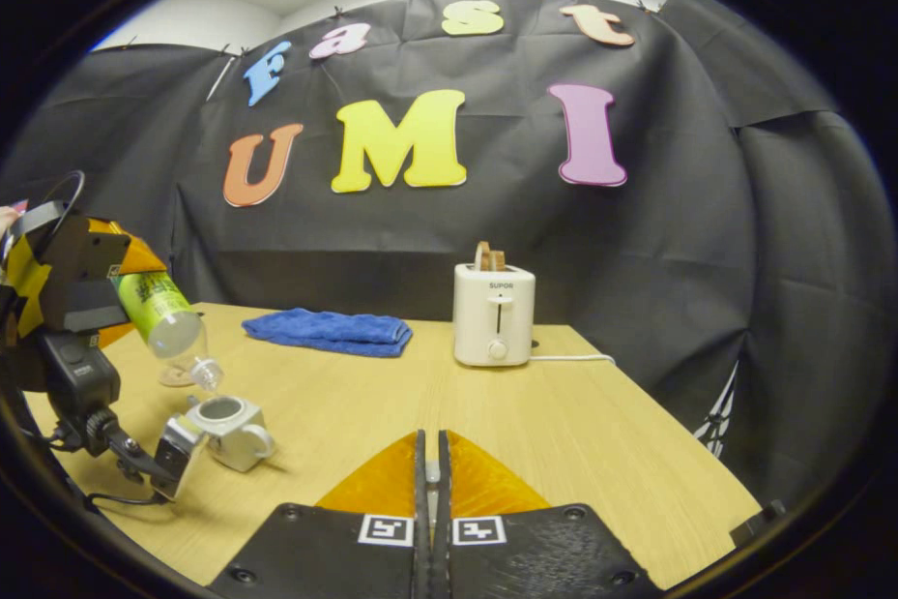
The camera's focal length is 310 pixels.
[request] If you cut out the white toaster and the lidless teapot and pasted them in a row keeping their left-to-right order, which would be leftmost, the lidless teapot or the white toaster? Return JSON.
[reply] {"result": "the lidless teapot"}
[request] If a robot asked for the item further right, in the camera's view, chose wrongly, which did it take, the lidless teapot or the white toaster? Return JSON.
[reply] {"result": "the lidless teapot"}
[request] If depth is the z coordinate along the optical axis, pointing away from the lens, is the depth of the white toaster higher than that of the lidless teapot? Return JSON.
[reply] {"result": "yes"}
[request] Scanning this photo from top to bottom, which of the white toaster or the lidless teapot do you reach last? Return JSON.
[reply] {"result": "the lidless teapot"}
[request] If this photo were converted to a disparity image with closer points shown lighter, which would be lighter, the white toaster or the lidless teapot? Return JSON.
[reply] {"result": "the lidless teapot"}
